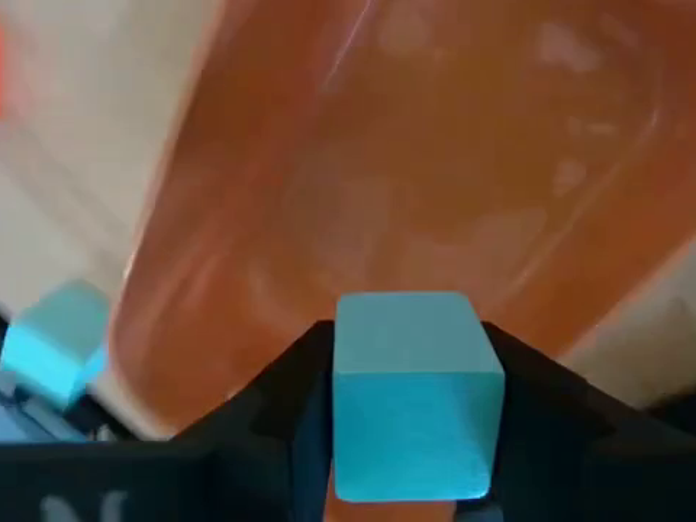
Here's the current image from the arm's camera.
Give me the range from the camera to the mint-teal block @ (418, 392). In mm, please.
=> ~76 millimetres
Can you tell how much farther the camera is from the spot at pixel (166, 87) than from the spot at pixel (545, 115) in mm?
=> ~24 millimetres
Depth estimate for the spot at pixel (688, 415), please. In mm, please.
=> ~159 millimetres
depth of the spot at pixel (669, 219)
In mm, please.
=> ~136 millimetres
Order the spot at pixel (311, 47) and the spot at pixel (496, 303) by distance to the camera: which is closest?
=> the spot at pixel (311, 47)
How far is the spot at pixel (302, 235) from me, looking through this camera in mm?
=> ~170 millimetres
Report the point-to-point distance between the spot at pixel (688, 415) and the mint-teal block @ (418, 392). In mm, please.
=> ~140 millimetres
